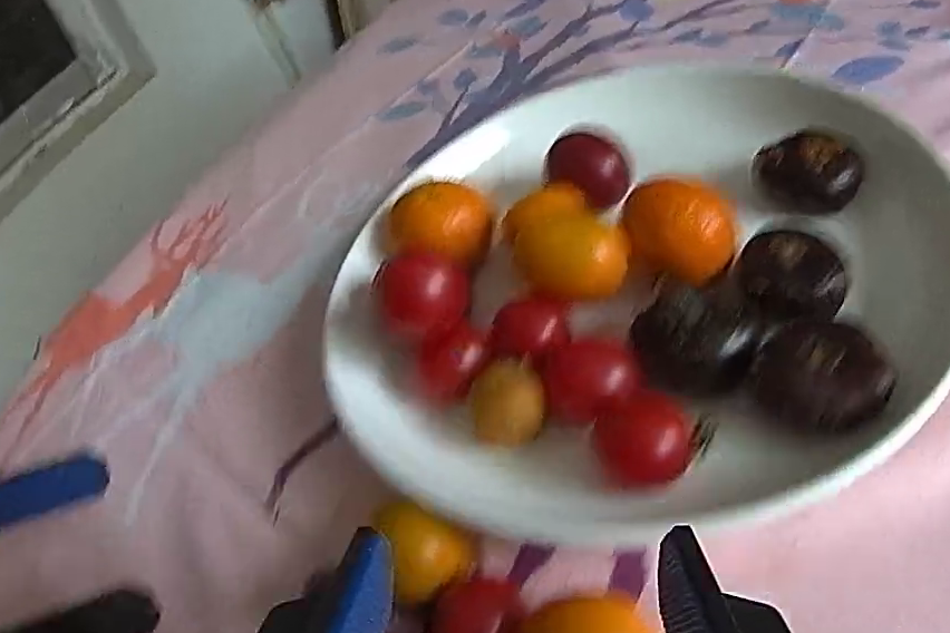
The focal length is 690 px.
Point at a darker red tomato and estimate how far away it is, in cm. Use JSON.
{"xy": [420, 292], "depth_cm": 25.5}
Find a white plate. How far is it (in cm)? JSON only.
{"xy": [910, 232], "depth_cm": 23.2}
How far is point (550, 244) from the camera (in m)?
0.241
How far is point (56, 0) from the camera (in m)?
0.973
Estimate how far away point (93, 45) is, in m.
1.074
